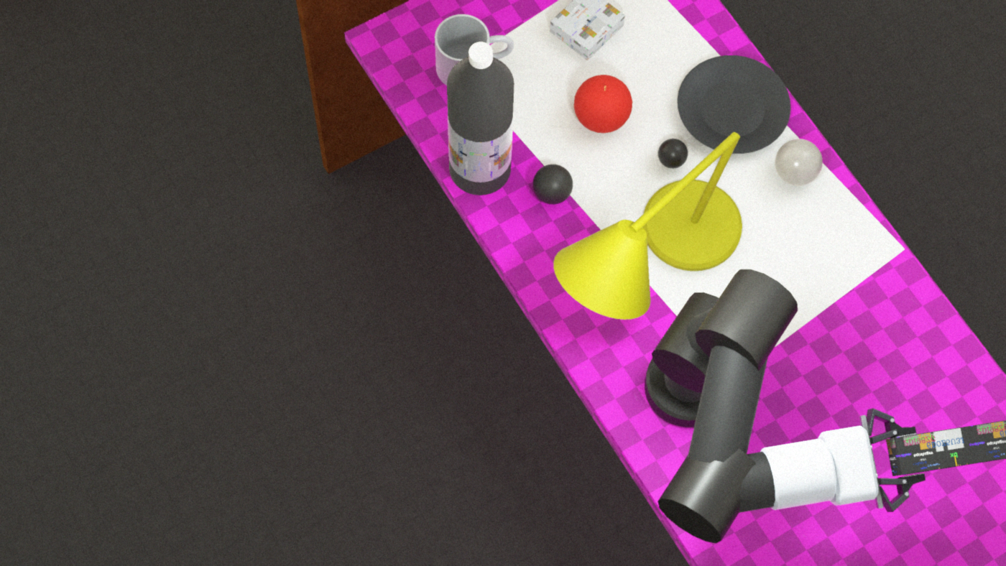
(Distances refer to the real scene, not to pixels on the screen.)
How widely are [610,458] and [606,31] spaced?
0.808 meters

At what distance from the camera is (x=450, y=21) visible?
2555mm

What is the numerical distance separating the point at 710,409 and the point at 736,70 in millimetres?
684

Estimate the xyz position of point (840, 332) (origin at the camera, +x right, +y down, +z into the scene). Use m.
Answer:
(0.461, 0.068, 2.443)

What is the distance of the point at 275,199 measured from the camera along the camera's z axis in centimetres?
325.0

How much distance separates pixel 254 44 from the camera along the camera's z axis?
338.4 cm

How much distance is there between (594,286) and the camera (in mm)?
2239

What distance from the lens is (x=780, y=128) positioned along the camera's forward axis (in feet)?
8.376

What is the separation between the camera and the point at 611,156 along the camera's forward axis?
8.365 feet

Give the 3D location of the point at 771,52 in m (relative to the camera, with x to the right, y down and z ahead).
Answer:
(0.510, -0.439, 3.393)

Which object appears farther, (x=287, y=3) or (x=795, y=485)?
(x=287, y=3)

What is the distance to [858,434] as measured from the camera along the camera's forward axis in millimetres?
2123

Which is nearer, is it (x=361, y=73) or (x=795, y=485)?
(x=795, y=485)

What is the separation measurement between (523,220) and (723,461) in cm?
56.1

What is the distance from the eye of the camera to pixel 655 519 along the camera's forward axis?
9.881 feet

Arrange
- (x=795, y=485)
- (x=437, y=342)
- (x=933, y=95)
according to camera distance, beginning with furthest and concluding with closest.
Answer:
(x=933, y=95) → (x=437, y=342) → (x=795, y=485)

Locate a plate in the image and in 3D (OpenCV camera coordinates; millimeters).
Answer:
(734, 103), at (334, -260, 2584)

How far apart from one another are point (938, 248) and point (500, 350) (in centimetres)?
81.8
